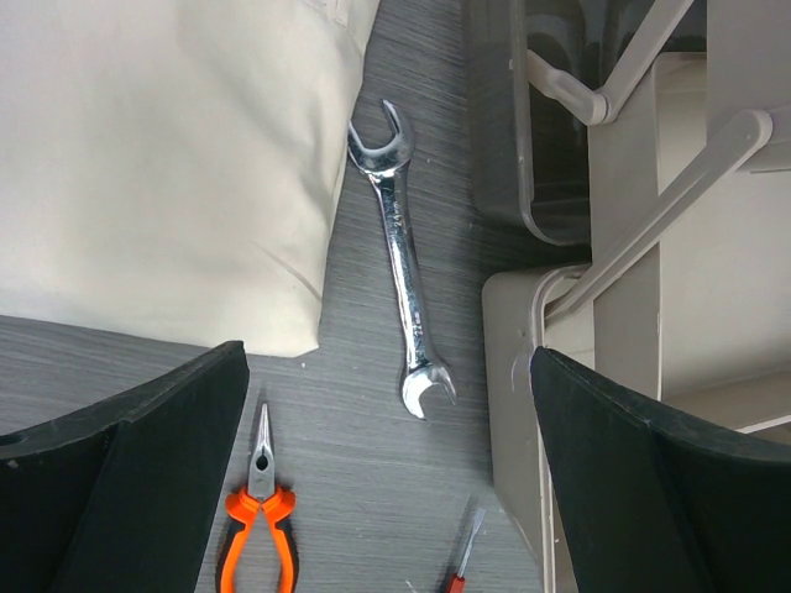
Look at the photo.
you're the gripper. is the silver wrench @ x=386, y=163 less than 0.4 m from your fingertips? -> yes
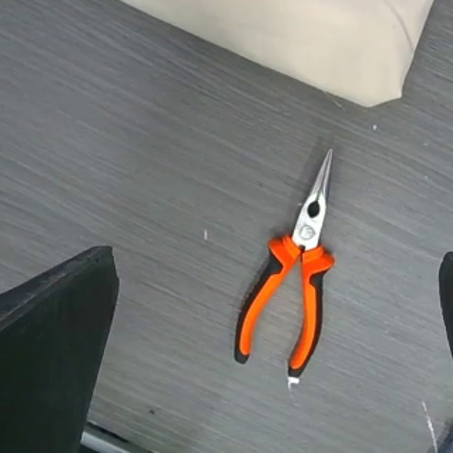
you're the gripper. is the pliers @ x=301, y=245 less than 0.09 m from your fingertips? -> no
